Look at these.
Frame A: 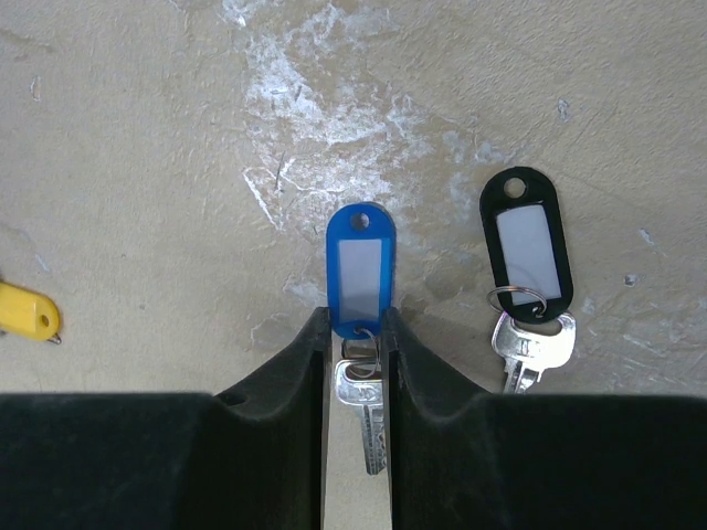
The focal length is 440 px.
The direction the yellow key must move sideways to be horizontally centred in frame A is right.
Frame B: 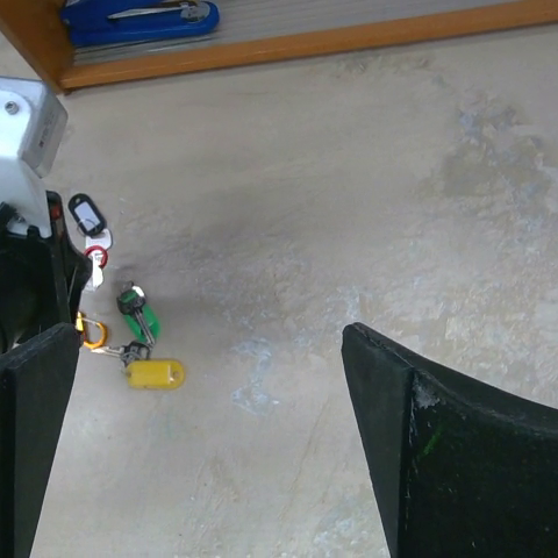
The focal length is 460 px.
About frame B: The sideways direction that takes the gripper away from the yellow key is right.
